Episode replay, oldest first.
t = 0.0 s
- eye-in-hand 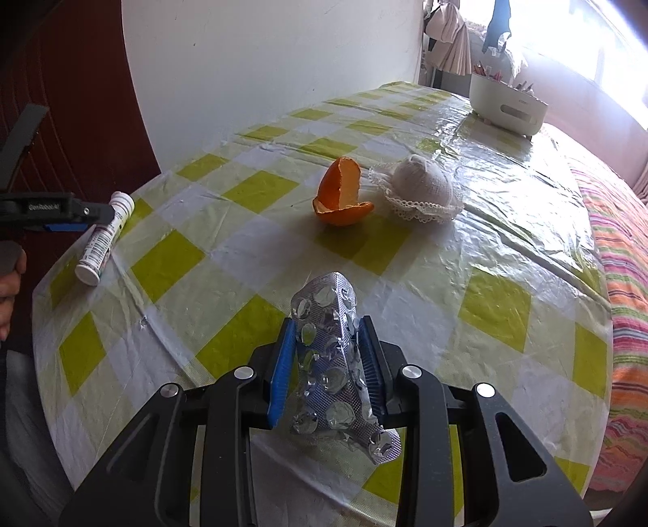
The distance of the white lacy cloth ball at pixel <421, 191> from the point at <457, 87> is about 2010 millimetres.
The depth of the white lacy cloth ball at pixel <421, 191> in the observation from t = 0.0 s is 166 millimetres.
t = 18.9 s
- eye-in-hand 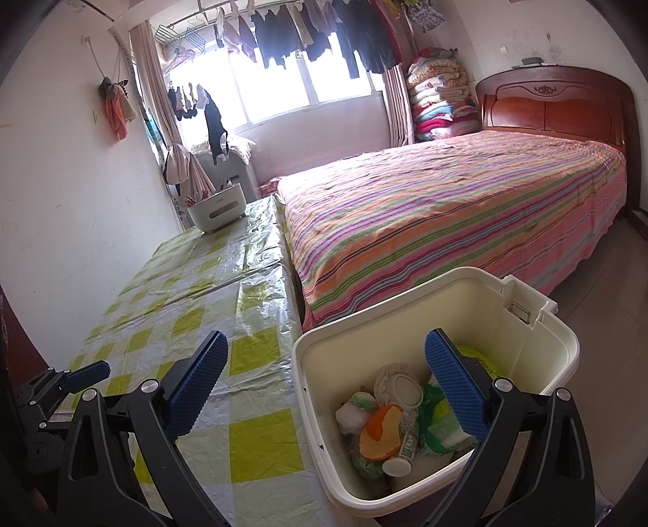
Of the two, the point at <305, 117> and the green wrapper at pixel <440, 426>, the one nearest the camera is the green wrapper at pixel <440, 426>.
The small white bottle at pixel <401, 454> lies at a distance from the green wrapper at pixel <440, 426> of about 45 millimetres.
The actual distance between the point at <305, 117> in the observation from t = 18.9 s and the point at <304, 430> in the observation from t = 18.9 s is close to 2885 millimetres.
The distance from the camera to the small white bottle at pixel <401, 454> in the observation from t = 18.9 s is 174 millimetres.
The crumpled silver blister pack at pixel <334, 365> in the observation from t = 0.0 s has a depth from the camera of 101 millimetres.
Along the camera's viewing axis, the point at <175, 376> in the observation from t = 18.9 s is 67 millimetres out.
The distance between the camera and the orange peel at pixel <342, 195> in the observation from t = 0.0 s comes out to 173 millimetres.
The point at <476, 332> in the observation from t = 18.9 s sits 240 millimetres from the camera.
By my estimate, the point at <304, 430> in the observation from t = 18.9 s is 146 millimetres from the camera.
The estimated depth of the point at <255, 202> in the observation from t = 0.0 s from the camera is 209 millimetres.
